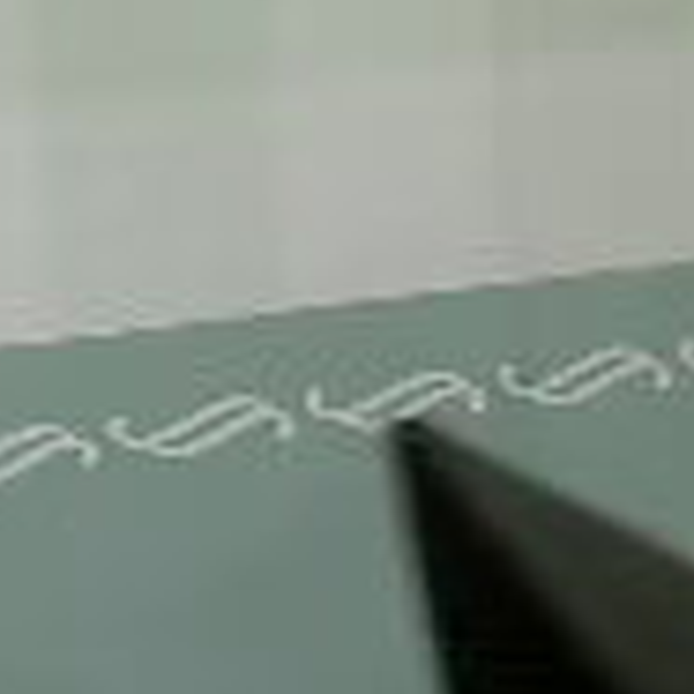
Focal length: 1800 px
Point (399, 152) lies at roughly 305 millimetres from the camera.
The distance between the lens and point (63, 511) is 304 millimetres.
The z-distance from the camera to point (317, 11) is 294 millimetres.
